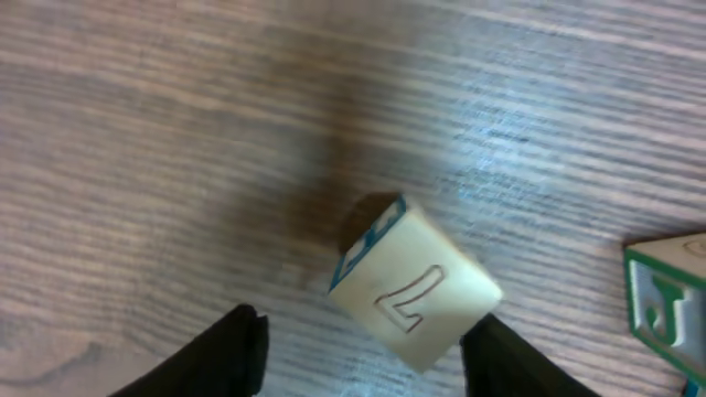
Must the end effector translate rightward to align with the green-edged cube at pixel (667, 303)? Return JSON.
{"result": true}
